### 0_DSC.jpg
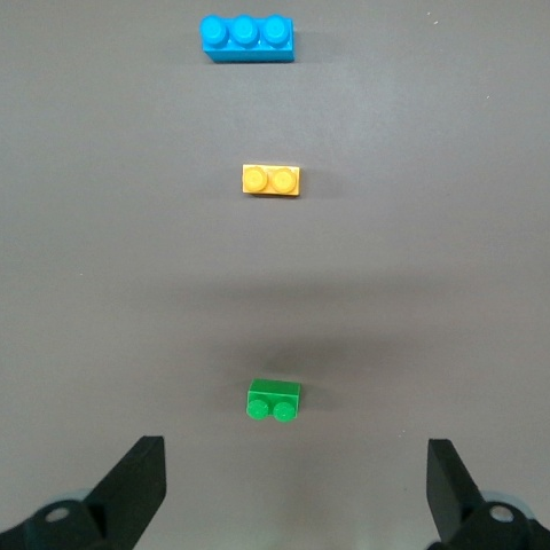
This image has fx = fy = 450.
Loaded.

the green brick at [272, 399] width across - 45 mm
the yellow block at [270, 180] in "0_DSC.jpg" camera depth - 490 mm
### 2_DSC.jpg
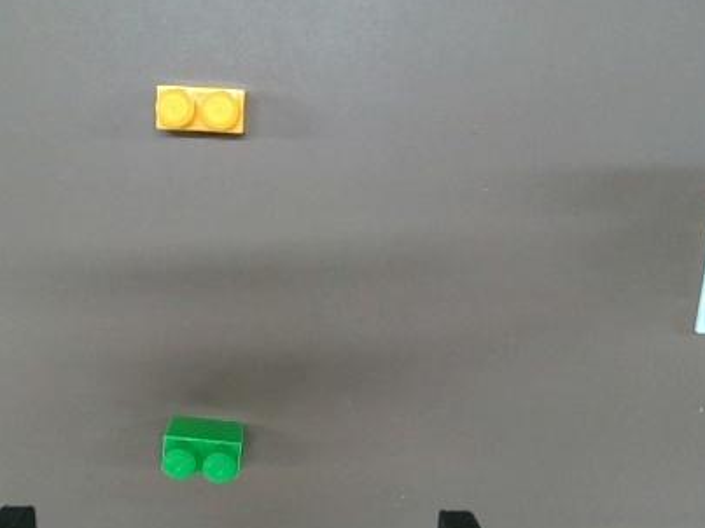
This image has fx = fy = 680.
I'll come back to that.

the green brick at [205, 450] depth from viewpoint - 538 mm
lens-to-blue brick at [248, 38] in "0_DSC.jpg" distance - 450 mm
